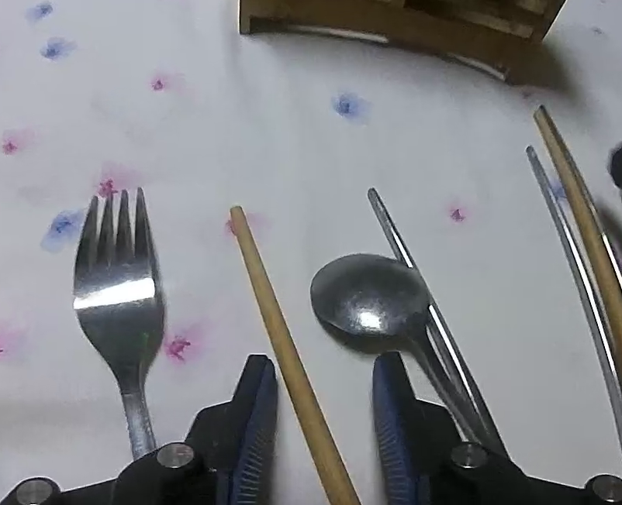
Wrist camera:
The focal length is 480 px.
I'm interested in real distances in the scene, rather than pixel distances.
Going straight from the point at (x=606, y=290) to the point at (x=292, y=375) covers 0.125 metres.
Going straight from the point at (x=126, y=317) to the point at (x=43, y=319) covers 0.027 metres.
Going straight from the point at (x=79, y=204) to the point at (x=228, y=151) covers 0.055 metres.
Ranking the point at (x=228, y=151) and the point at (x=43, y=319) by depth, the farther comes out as the point at (x=228, y=151).
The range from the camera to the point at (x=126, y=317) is 0.128 metres.
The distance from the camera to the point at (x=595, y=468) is 0.127 metres.
